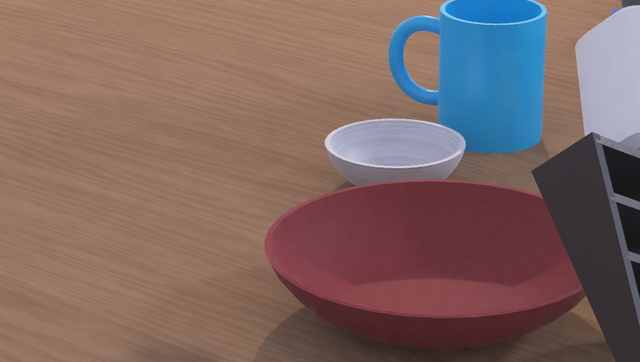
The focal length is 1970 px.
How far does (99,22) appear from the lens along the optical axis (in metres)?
1.51

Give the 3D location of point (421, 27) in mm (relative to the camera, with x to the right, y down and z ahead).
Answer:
(65, -98, 1262)

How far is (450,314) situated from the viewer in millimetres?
1016

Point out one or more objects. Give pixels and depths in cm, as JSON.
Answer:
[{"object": "bowl", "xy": [394, 151], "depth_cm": 121.8}]

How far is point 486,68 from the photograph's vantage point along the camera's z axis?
4.011 feet

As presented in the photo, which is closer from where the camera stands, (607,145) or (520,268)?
(607,145)

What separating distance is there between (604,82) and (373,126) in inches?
21.63

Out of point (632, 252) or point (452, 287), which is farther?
point (452, 287)

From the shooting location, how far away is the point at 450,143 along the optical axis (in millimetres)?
1200

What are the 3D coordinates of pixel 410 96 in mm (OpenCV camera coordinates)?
(59, -55, 1283)

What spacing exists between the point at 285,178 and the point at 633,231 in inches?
22.48

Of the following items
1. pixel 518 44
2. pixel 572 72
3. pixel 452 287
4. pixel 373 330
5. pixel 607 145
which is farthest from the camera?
pixel 572 72

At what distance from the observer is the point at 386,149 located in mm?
1218

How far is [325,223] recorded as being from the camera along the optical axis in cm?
106.7

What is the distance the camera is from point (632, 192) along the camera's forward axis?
2.161ft

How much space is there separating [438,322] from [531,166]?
1.013 ft

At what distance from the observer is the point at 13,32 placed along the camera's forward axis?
1.48 metres

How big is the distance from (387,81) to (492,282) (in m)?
0.35
